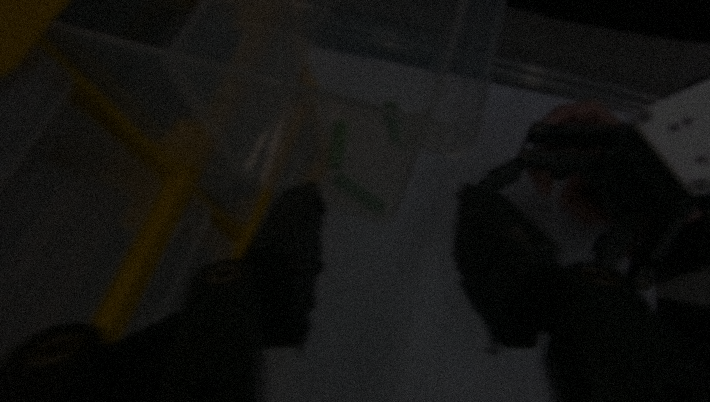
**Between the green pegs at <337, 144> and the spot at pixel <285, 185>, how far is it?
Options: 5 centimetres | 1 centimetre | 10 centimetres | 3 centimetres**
5 centimetres

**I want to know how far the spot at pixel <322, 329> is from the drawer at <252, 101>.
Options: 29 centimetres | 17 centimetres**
29 centimetres

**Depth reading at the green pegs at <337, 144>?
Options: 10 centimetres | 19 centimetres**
10 centimetres

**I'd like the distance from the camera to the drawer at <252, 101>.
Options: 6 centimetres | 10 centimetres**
10 centimetres

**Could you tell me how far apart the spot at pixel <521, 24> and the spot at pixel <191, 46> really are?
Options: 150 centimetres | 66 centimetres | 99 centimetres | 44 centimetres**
150 centimetres

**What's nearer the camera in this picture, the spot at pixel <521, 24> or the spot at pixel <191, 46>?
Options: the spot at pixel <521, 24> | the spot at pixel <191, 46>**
the spot at pixel <191, 46>

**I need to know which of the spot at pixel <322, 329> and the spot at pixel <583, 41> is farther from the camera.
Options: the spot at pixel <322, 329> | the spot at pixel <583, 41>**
the spot at pixel <583, 41>

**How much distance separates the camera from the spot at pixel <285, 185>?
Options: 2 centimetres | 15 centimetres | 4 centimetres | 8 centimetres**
15 centimetres

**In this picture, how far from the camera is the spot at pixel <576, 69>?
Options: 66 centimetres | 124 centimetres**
124 centimetres

